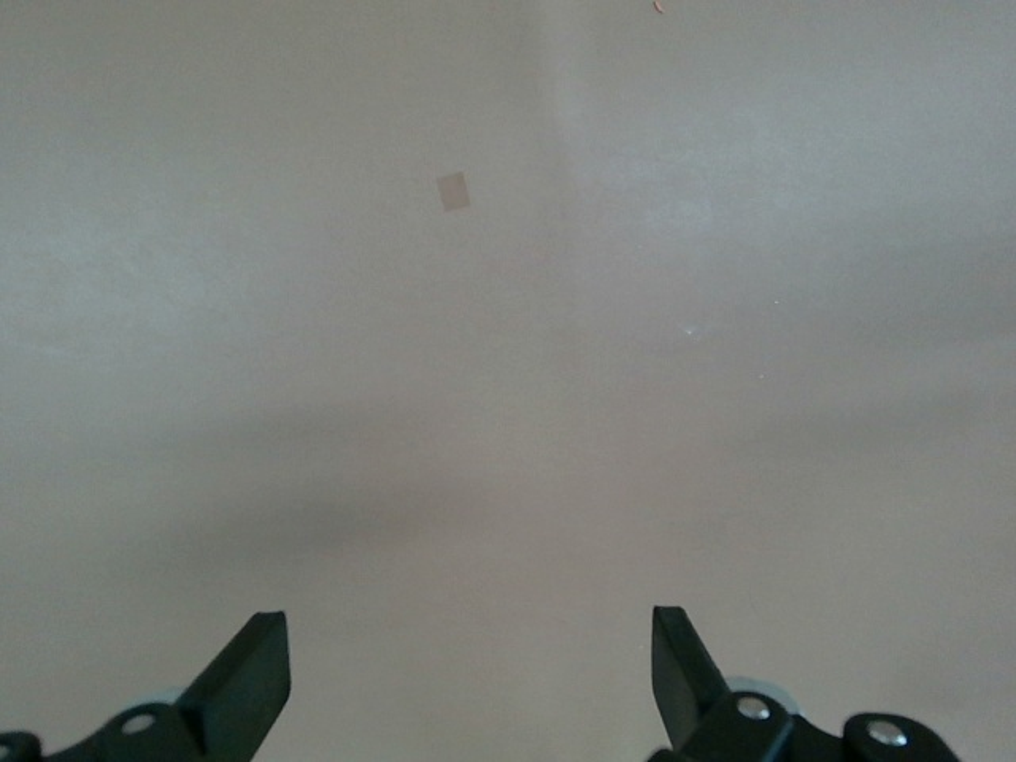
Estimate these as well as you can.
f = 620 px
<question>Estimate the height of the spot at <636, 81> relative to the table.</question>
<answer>It's 0.000 metres up.</answer>
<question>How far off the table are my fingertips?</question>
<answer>I'd estimate 0.408 metres.</answer>
